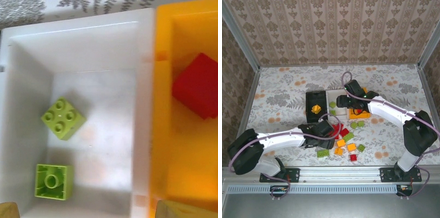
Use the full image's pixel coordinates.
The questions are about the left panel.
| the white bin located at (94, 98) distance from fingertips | 147 mm |
